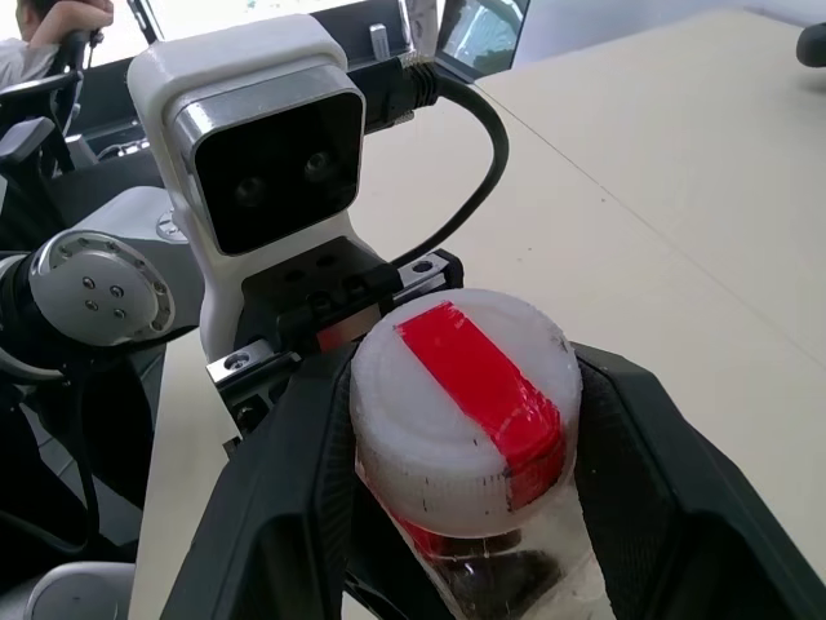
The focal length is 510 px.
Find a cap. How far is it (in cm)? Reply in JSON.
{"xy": [463, 392], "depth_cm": 8.0}
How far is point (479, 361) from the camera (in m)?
0.083
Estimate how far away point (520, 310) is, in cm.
9.2
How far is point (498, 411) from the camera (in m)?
0.077
